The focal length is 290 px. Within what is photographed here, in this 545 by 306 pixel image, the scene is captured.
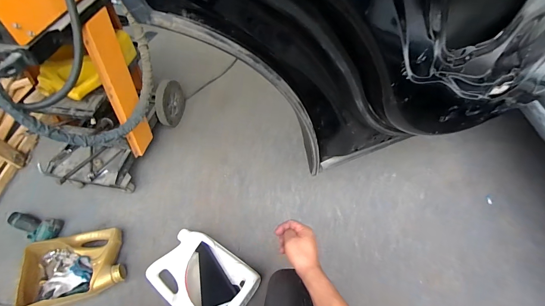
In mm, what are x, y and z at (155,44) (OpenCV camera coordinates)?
(-520, -482, 1264)

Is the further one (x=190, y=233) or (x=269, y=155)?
(x=269, y=155)

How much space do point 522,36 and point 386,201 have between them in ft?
2.15

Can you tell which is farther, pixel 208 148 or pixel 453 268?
pixel 208 148

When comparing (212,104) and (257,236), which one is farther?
(212,104)

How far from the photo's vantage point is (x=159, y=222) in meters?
1.01

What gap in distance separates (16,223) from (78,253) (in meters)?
0.34

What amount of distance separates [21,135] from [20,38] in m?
0.79

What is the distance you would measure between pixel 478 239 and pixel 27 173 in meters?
1.70

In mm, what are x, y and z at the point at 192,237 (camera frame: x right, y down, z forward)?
(-254, 267, 893)

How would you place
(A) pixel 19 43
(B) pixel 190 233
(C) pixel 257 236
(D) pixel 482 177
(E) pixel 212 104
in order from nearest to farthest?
1. (A) pixel 19 43
2. (B) pixel 190 233
3. (C) pixel 257 236
4. (D) pixel 482 177
5. (E) pixel 212 104

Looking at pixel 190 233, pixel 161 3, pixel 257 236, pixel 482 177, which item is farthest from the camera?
pixel 482 177

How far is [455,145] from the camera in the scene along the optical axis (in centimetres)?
122.4

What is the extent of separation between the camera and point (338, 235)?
98.2 centimetres

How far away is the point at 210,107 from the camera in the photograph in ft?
4.36

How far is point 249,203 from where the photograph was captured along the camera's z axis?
1056 mm

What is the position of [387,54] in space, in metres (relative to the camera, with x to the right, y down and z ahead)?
(0.140, -0.121, 0.376)

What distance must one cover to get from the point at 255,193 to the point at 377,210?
43.8 cm

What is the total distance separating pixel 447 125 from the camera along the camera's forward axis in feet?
1.94

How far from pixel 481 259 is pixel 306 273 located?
747mm

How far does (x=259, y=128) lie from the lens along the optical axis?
127.9 cm

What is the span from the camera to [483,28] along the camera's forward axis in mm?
620

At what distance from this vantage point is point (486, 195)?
1087 millimetres
